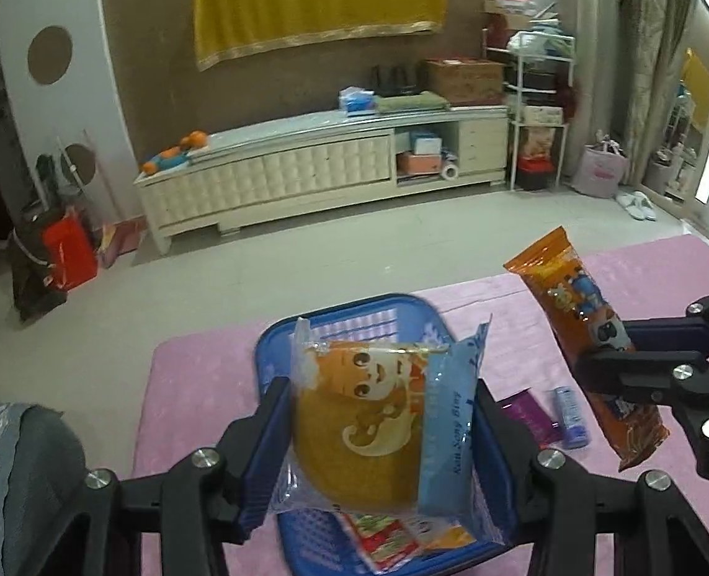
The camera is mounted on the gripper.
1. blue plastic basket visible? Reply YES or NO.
YES.
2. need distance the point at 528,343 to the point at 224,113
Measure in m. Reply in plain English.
Best guess: 1.669 metres.
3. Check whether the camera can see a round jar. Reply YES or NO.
NO.
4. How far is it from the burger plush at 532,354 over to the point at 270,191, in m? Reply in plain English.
There isn't a burger plush in this view.
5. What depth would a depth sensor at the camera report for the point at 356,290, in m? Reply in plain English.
The camera is 1.259 metres from the point at 356,290.
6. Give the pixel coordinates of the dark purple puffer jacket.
The camera can't see the dark purple puffer jacket from here.
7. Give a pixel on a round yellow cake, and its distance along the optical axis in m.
370,428, 0.099 metres
